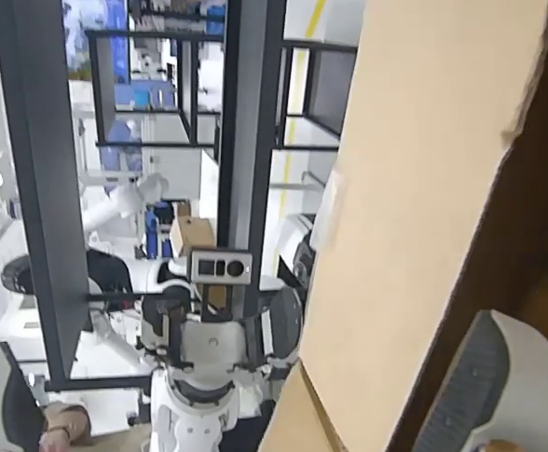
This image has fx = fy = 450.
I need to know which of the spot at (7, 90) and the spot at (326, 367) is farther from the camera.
spot at (7, 90)

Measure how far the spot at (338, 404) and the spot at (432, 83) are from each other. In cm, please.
16.9

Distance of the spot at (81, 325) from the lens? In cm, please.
85.8

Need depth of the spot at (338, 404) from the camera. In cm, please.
24.5

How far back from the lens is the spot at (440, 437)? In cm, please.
8.5

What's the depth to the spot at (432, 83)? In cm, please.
17.7

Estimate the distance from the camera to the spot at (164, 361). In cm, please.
34.8

